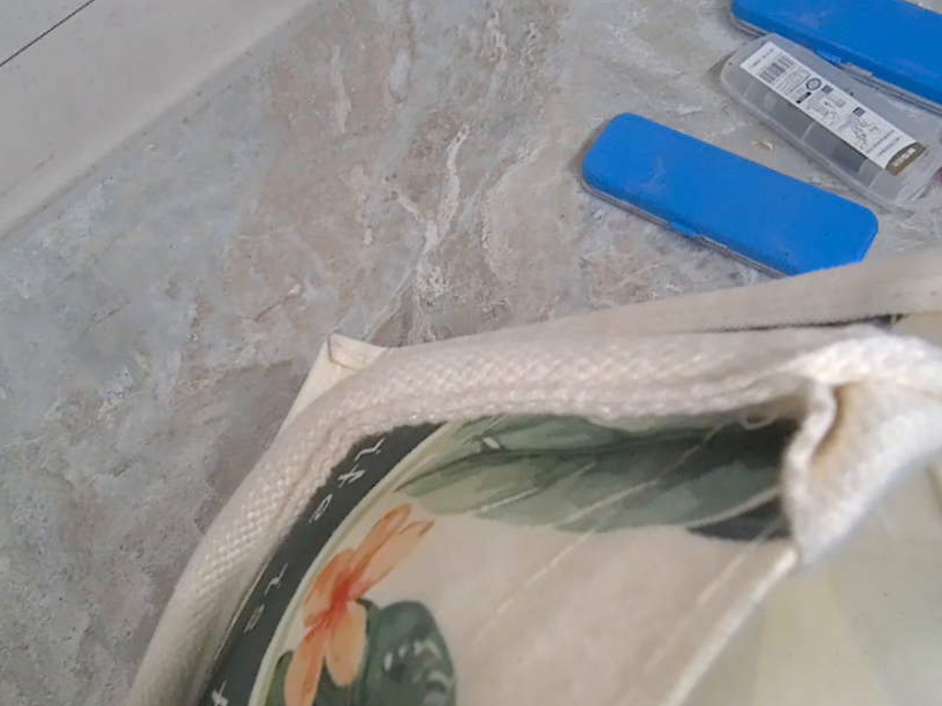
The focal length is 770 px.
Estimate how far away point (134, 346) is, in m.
0.46
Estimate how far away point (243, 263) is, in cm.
47.0
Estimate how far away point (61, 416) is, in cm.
44.7
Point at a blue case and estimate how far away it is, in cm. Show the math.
Pixel: (715, 197)
Endpoints: (711, 244), (745, 159)
Apparent size = √((745 − 711)² + (244 − 159)²) = 92 px
Actual size ≈ 5.3 cm
Distance = focal length × actual size ÷ apparent size = 770 × 5.3 ÷ 92 = 44.4 cm
